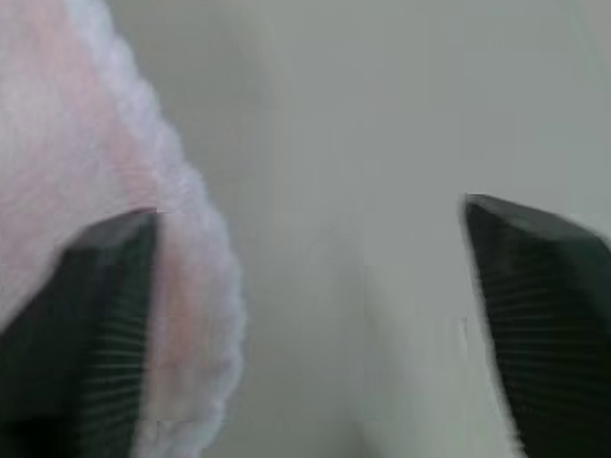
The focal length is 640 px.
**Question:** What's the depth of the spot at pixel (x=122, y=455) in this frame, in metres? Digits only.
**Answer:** 0.074

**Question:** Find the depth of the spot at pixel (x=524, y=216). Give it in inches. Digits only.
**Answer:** 3.8

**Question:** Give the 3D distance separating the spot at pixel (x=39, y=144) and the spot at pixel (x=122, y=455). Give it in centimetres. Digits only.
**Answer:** 6.1

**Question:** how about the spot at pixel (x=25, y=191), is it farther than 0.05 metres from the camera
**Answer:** yep

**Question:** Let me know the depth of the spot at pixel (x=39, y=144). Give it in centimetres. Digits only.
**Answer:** 11.0

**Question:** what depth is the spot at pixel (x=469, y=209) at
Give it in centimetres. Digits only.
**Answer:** 11.0

